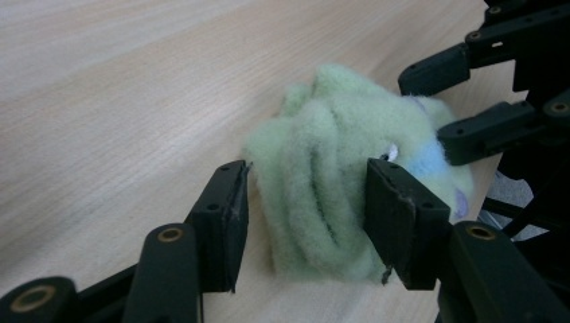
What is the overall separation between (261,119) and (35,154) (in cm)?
8.7

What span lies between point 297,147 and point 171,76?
0.229 ft

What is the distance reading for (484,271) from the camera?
0.053 meters

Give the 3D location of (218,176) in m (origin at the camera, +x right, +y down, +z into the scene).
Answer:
(-0.020, 0.005, 0.087)

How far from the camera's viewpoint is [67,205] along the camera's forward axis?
0.317 feet

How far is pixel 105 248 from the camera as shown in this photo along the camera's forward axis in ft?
0.318

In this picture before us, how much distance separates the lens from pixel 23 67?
106mm

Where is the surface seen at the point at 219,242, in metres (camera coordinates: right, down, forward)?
(-0.015, 0.020, 0.069)

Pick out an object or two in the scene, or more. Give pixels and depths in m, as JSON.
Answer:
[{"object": "bunched toy", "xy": [323, 167], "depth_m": 0.105}]

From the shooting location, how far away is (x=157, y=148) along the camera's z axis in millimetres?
116

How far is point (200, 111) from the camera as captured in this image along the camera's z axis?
12.9 centimetres

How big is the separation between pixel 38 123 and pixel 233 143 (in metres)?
0.070

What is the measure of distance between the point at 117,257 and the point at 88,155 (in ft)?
0.126

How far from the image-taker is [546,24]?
14.4cm

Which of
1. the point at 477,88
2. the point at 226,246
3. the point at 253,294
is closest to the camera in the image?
the point at 226,246

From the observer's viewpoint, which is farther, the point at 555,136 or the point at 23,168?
the point at 555,136

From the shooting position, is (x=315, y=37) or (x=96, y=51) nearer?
(x=96, y=51)

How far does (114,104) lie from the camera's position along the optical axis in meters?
0.115
